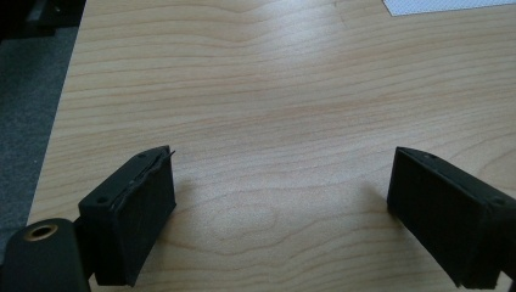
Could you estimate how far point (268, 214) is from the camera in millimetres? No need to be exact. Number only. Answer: 101
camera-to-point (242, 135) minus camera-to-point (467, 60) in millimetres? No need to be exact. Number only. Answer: -20
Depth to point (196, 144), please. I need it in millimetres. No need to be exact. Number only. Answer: 115
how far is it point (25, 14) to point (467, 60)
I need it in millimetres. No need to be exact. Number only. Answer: 1379
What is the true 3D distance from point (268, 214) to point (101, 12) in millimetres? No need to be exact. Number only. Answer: 155
